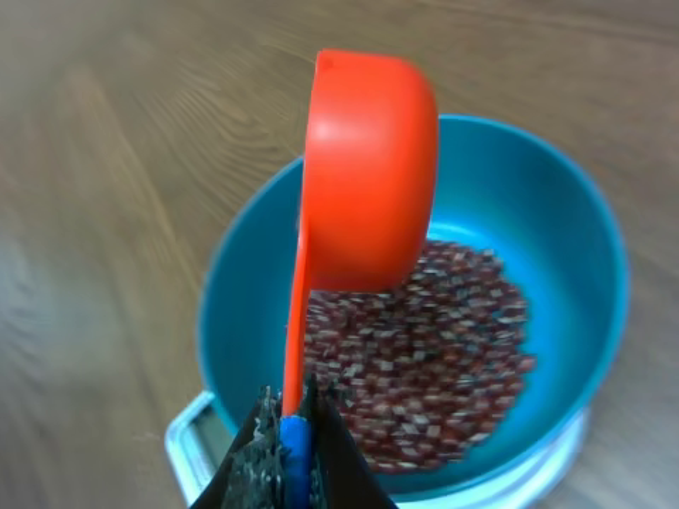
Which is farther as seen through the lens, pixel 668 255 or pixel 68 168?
pixel 68 168

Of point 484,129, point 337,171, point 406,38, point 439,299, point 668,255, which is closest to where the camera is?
point 337,171

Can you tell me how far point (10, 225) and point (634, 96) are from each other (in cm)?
63.3

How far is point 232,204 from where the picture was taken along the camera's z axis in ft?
1.312

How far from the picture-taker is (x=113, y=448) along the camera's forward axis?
0.303 metres

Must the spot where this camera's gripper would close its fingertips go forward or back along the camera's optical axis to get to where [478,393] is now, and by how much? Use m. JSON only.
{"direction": "forward", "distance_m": 0.101}

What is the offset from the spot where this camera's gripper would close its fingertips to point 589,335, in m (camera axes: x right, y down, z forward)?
(0.092, -0.006, 0.069)

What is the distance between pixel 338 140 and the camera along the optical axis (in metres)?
0.099

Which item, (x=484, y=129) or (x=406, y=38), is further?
(x=406, y=38)

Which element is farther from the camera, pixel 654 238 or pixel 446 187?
pixel 654 238

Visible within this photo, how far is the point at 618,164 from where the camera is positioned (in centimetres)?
29.2

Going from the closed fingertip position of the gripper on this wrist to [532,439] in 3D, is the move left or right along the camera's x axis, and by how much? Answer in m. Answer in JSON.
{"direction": "right", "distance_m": 0.071}

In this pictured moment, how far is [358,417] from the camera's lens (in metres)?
0.204

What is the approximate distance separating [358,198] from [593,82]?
312mm

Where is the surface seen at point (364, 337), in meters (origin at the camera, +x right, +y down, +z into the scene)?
(0.012, 0.041, 0.228)

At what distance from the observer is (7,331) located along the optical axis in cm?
41.6

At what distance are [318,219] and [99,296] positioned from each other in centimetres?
36.4

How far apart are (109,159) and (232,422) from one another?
0.462 meters

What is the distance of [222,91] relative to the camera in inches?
20.37

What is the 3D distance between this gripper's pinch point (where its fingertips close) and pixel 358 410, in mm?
117

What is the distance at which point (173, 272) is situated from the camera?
0.379 m

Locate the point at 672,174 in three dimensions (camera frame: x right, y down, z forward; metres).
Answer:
(0.191, -0.046, 0.277)

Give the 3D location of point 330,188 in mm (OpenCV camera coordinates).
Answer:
(-2, -14, 100)

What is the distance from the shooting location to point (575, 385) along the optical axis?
6.06 inches

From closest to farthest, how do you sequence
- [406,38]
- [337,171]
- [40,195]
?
1. [337,171]
2. [406,38]
3. [40,195]

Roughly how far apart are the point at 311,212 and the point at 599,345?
0.343 ft

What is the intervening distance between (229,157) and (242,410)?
1.011ft
